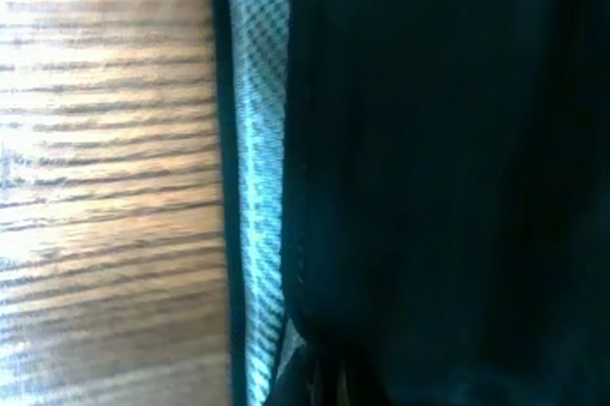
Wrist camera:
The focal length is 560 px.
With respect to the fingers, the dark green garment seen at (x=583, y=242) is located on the right.
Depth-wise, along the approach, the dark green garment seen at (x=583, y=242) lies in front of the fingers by 0.03 m.
